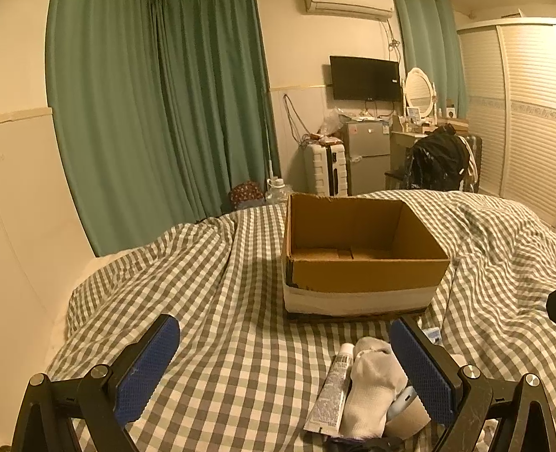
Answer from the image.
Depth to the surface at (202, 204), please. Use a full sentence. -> The surface at (202, 204) sits 243.4 centimeters from the camera.
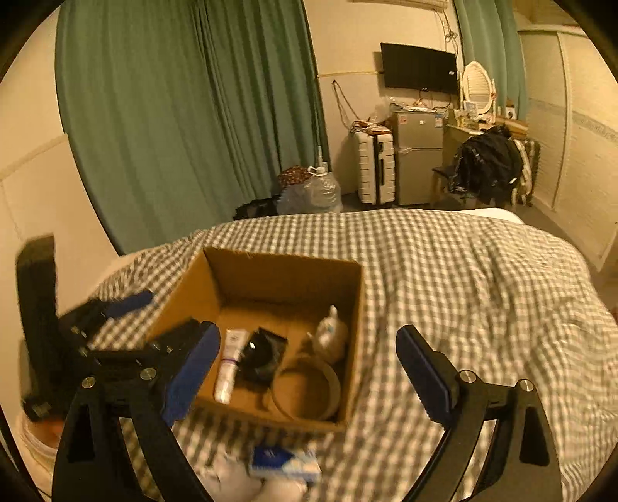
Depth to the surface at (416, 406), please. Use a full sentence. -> The surface at (416, 406) sits 21.5 centimeters from the camera.
